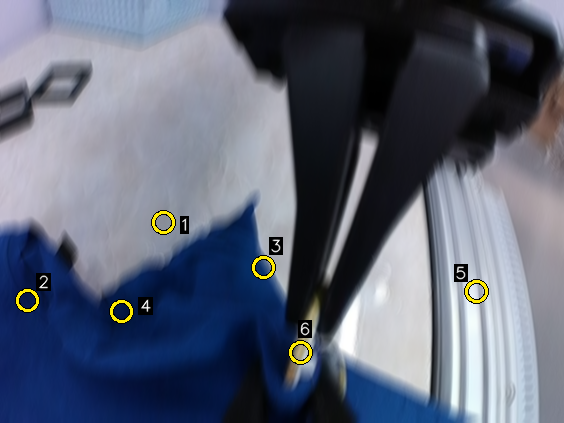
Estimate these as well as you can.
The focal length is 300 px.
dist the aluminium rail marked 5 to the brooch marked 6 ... 27 centimeters
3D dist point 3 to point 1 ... 9 centimeters
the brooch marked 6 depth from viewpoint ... 7 centimeters
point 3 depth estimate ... 22 centimeters
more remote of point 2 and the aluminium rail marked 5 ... the aluminium rail marked 5
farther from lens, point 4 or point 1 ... point 1
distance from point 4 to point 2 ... 8 centimeters
